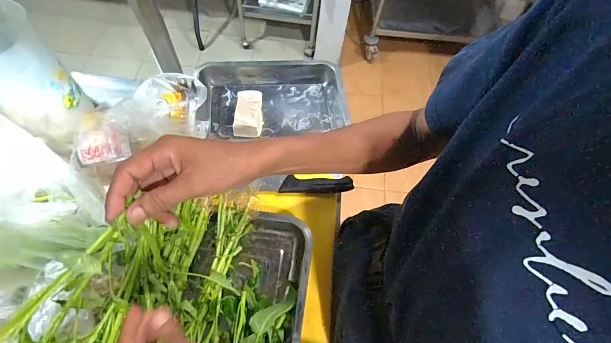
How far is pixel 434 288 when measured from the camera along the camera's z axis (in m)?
0.287

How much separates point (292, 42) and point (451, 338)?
1.967 metres

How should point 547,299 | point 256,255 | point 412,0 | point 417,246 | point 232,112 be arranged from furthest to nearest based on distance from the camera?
1. point 412,0
2. point 232,112
3. point 256,255
4. point 417,246
5. point 547,299

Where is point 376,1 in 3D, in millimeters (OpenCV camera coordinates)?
(479, -1149, 2158)

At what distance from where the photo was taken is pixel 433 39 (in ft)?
5.968

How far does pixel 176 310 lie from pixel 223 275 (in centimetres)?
7.8

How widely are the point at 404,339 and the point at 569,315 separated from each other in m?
0.175

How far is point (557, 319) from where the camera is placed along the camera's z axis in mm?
185

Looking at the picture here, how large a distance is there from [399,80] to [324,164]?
159.5 centimetres

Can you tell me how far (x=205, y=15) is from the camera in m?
1.954

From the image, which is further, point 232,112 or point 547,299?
point 232,112

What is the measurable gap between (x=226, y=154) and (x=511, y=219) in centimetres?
23.3

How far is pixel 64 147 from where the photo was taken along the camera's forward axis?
60.1 cm

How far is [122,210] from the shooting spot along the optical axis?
0.910ft

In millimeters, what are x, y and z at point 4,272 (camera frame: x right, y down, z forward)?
(-359, 120, 382)

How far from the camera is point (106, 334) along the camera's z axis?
39.2cm

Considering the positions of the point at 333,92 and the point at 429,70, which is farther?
the point at 429,70

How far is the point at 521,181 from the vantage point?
0.725ft

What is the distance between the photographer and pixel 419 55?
1864 mm

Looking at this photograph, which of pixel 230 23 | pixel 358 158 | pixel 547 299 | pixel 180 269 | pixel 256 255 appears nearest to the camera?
pixel 547 299

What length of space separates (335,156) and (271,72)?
0.383 metres

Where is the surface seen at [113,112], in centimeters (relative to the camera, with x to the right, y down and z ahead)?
(-30.7, -9.5, 51.2)

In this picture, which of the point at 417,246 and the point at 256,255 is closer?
the point at 417,246
